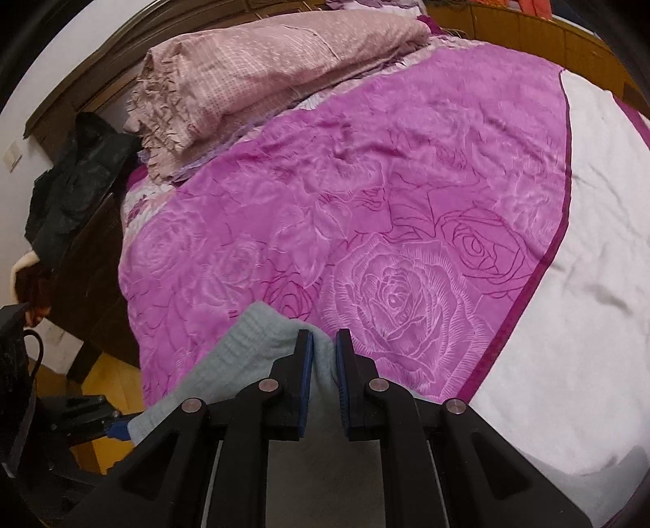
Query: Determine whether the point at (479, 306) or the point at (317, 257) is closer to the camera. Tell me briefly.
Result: the point at (479, 306)
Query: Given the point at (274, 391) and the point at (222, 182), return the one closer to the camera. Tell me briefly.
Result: Should be the point at (274, 391).
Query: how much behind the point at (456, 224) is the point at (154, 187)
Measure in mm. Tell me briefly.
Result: About 219 mm.
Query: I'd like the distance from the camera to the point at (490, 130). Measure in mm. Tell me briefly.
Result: Around 222 mm.
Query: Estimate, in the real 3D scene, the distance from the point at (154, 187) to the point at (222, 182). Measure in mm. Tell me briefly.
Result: That's roughly 239 mm.
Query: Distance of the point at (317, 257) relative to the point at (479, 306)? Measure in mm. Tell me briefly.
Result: About 111 mm, straight-line.
